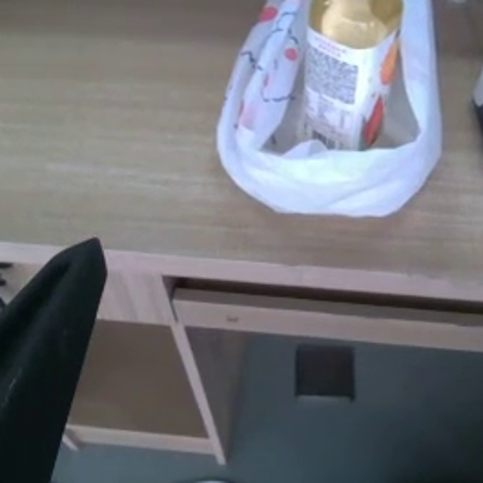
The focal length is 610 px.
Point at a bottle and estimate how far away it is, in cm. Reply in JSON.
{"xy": [358, 4], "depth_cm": 40.6}
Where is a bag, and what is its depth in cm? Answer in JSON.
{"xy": [308, 179], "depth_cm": 42.1}
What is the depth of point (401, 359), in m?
1.20
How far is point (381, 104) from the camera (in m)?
0.48
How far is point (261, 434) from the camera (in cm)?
112.4
